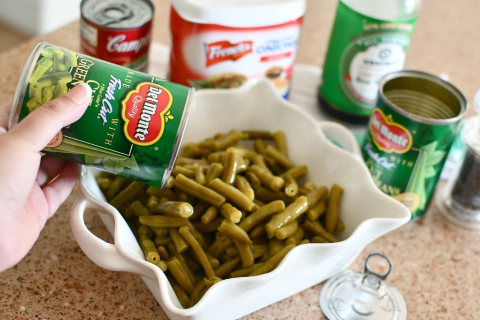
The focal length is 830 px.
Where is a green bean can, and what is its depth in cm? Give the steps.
Pixel: (111, 114)
Edge pixels: (23, 71), (177, 147)
Span in the image = √((177 - 23)² + (147 - 71)²) = 172 px
Physical span ≈ 11.2 cm
Distance = focal length · physical span / span in the image = 830 · 11.2 / 172 = 54.0 cm
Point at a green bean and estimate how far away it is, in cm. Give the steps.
Pixel: (197, 250)
Edge pixels: (182, 226), (213, 276)
Span in the image = √((213 - 182)² + (276 - 226)²) = 59 px
Physical span ≈ 4.1 cm
Distance = focal length · physical span / span in the image = 830 · 4.1 / 59 = 57.7 cm
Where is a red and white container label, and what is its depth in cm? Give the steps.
Pixel: (232, 54)
Edge pixels: (170, 53), (295, 54)
Span in the image = √((295 - 170)² + (54 - 53)²) = 125 px
Physical span ≈ 10.6 cm
Distance = focal length · physical span / span in the image = 830 · 10.6 / 125 = 70.4 cm
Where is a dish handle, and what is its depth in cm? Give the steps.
Pixel: (101, 246)
Edge pixels: (74, 204), (152, 279)
Span in the image = √((152 - 74)² + (279 - 204)²) = 108 px
Physical span ≈ 7.0 cm
Distance = focal length · physical span / span in the image = 830 · 7.0 / 108 = 53.8 cm
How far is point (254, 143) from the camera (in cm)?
69.1
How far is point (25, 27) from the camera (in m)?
0.921
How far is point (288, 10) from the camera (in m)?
0.698
